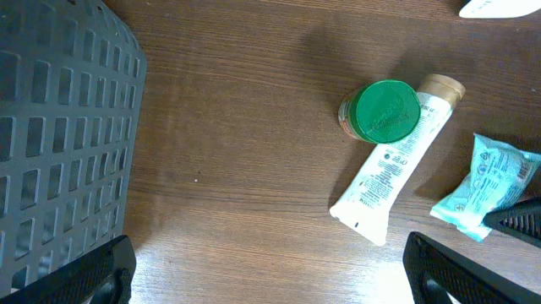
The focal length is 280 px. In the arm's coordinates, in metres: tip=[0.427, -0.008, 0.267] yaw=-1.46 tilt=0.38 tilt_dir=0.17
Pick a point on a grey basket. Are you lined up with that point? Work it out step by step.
Grey basket: pixel (73, 60)
Where the gripper would land: (276, 162)
Offset right in the picture ≈ -0.150 m
Offset up in the picture ≈ 0.093 m
Picture right, in the arm's axes = (cos(yaw), sin(yaw)) = (cos(-1.46), sin(-1.46)) = (0.111, -0.994)
Picture up, in the arm's axes = (-sin(yaw), cos(yaw)) = (0.994, 0.111)
Move = offset right × picture right + offset up × picture up = -0.150 × (0.111, -0.994) + 0.093 × (0.994, 0.111) = (0.076, 0.159) m
New position = tip + move = (0.427, -0.008) + (0.076, 0.159) = (0.503, 0.151) m
Distance to move = √(0.076² + 0.159²) = 0.176 m
Lined up (within 0.02 m)? 0.176 ≥ 0.02, so no
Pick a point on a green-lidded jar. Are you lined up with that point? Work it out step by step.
Green-lidded jar: pixel (380, 109)
Where the gripper would land: (276, 162)
Offset right in the picture ≈ 0.106 m
Offset up in the picture ≈ 0.065 m
Picture right, in the arm's axes = (cos(yaw), sin(yaw)) = (cos(-1.46), sin(-1.46)) = (0.111, -0.994)
Picture up, in the arm's axes = (-sin(yaw), cos(yaw)) = (0.994, 0.111)
Move = offset right × picture right + offset up × picture up = 0.106 × (0.111, -0.994) + 0.065 × (0.994, 0.111) = (0.076, -0.098) m
New position = tip + move = (0.427, -0.008) + (0.076, -0.098) = (0.503, -0.106) m
Distance to move = √(0.076² + (-0.098)²) = 0.124 m
Lined up (within 0.02 m)? 0.124 ≥ 0.02, so no
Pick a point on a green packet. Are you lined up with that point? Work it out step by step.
Green packet: pixel (504, 167)
Where the gripper would land: (276, 162)
Offset right in the picture ≈ 0.268 m
Offset up in the picture ≈ 0.001 m
Picture right, in the arm's axes = (cos(yaw), sin(yaw)) = (cos(-1.46), sin(-1.46)) = (0.111, -0.994)
Picture up, in the arm's axes = (-sin(yaw), cos(yaw)) = (0.994, 0.111)
Move = offset right × picture right + offset up × picture up = 0.268 × (0.111, -0.994) + 0.001 × (0.994, 0.111) = (0.031, -0.266) m
New position = tip + move = (0.427, -0.008) + (0.031, -0.266) = (0.458, -0.274) m
Distance to move = √(0.031² + (-0.266)²) = 0.268 m
Lined up (within 0.02 m)? 0.268 ≥ 0.02, so no
